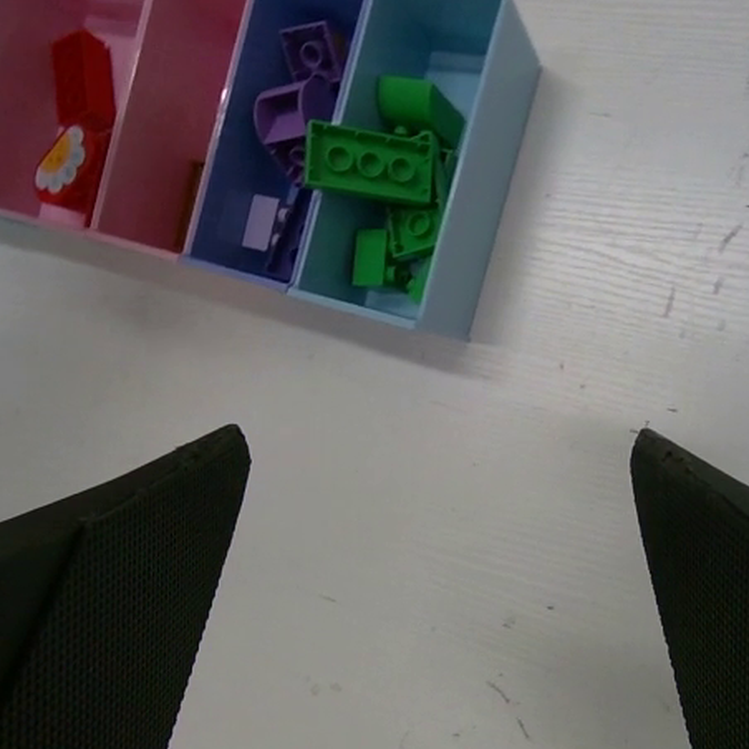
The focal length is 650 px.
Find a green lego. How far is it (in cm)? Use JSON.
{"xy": [376, 166], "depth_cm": 33.3}
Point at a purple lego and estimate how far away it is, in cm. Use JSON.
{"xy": [315, 50], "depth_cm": 38.0}
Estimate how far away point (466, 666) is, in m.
0.364
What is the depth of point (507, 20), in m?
0.307
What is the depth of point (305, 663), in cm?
40.0
